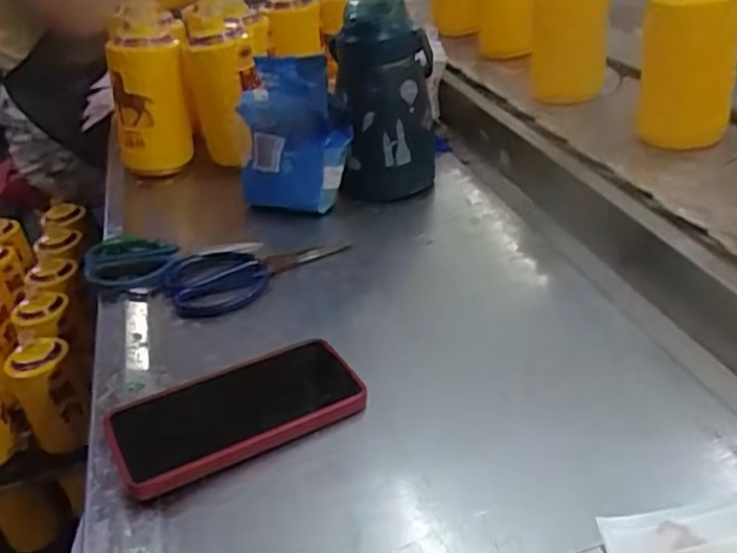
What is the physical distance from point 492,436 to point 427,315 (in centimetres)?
14.7

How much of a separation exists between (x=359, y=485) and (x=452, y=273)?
26.9cm

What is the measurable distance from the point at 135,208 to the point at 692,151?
68.3cm

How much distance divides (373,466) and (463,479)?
57 mm

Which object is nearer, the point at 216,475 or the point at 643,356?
the point at 216,475

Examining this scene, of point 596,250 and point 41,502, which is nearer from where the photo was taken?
point 596,250

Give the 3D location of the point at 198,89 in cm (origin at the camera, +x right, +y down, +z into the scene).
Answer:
(-21.0, -23.0, 86.3)

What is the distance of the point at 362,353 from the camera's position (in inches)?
22.40

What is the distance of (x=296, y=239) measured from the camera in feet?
2.406

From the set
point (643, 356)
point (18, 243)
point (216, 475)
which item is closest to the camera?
point (216, 475)

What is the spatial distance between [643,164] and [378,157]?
28.1cm

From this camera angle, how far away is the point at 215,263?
67.6 cm

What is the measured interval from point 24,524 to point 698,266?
1022 millimetres

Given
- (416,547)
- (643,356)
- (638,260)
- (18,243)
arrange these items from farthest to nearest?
(18,243) → (638,260) → (643,356) → (416,547)

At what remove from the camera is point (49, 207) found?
51.94 inches

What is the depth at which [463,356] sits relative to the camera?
0.556m

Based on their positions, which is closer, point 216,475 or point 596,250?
point 216,475

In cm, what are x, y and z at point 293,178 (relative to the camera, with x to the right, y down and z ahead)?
(-8.2, -10.6, 76.3)

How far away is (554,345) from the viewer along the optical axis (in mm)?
551

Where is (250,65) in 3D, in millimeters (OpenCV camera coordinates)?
(-138, -247, 820)

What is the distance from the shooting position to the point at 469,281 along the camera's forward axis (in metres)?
0.635

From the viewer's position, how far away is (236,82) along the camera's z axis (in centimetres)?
84.2

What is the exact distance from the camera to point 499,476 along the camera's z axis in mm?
444
